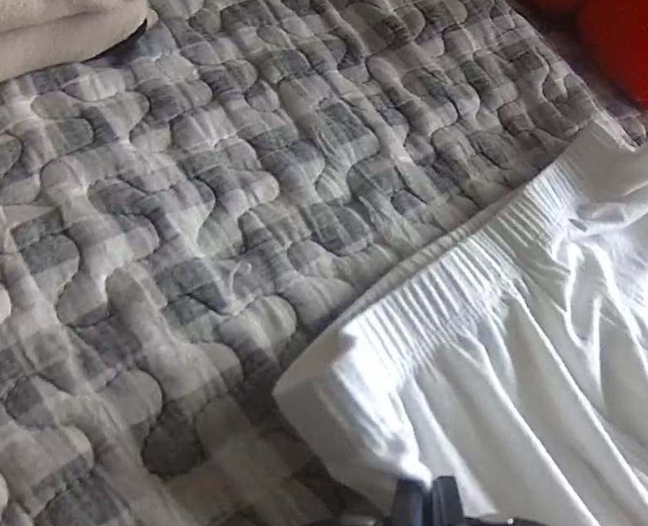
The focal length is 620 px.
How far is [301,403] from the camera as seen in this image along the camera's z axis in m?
0.15

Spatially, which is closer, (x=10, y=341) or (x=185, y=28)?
(x=10, y=341)

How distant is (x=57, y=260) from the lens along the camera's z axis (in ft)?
0.55

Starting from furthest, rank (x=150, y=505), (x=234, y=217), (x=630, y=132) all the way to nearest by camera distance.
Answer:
(x=630, y=132), (x=234, y=217), (x=150, y=505)

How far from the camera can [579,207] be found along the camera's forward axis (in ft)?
0.83

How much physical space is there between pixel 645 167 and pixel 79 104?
0.24m

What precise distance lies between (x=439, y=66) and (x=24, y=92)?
0.18m

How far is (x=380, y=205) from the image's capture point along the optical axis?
0.725 feet

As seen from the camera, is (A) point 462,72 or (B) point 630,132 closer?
(A) point 462,72

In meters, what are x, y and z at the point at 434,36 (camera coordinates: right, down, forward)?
(0.049, -0.109, 0.282)

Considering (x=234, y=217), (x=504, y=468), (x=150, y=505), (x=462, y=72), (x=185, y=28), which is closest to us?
(x=150, y=505)

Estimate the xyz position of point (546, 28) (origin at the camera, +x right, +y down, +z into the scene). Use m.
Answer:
(0.134, -0.153, 0.359)

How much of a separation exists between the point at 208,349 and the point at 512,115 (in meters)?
0.19

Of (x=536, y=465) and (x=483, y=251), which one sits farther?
(x=483, y=251)

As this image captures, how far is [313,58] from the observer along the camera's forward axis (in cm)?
25.2

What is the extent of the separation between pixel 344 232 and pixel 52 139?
10.4 cm

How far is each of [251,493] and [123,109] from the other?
0.13 metres

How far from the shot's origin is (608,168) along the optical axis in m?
0.26

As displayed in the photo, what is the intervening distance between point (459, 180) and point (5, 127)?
0.17 metres

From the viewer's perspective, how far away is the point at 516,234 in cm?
22.4

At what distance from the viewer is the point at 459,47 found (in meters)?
0.28

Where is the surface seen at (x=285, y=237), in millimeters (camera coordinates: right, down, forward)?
(-13, -8, 203)

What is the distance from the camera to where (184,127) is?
0.690 ft
